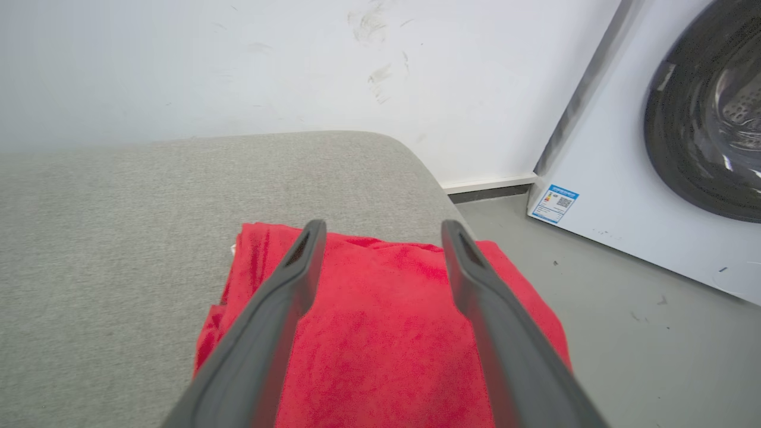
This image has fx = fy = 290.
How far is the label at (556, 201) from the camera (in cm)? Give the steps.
True size ~ 10.5 cm
Edges: (544, 219), (565, 189)
Size in the image = sqrt((565 - 544)**2 + (219 - 189)**2) = 37 px
Distance = focal length * true size / size in the image = 290 * 10.5 / 37 = 82.3 cm
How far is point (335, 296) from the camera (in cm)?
17.5
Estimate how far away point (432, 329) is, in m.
0.163
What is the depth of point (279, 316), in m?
0.070
